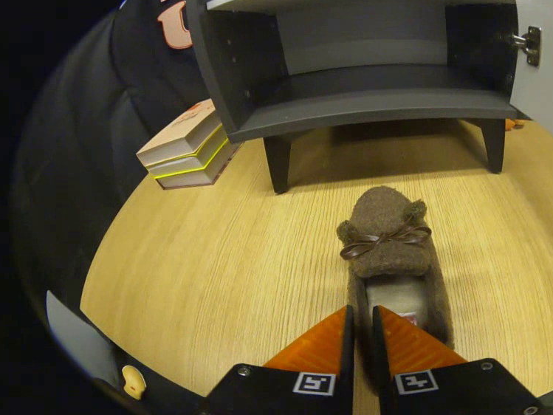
depth at the shoe cabinet at (359, 55) = 0.368 m.
distance from camera to the spot at pixel (266, 253) = 0.280 m.
depth of the wooden floor at (211, 269) = 0.298 m.
the spot at pixel (526, 301)/the spot at pixel (451, 159) closer to camera = The spot at pixel (526, 301).
the spot at pixel (547, 184)/the spot at pixel (162, 197) farther from lens = The spot at pixel (162, 197).
the spot at pixel (187, 280) distance from lens = 0.302 m.
the spot at pixel (430, 196) observed depth = 0.243 m.
dist the shoe cabinet at (359, 55) to the wooden floor at (211, 269) = 0.491 m.
